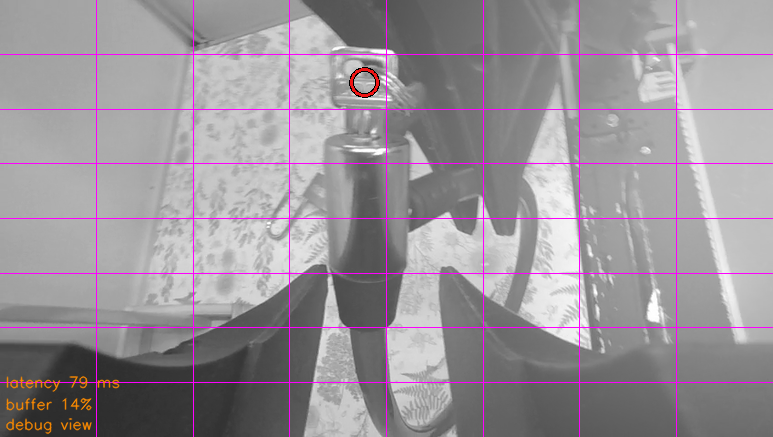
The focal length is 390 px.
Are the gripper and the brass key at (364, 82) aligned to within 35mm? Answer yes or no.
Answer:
no
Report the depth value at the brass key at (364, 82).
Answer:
The camera's distance to the brass key at (364, 82) comes out to 99mm.
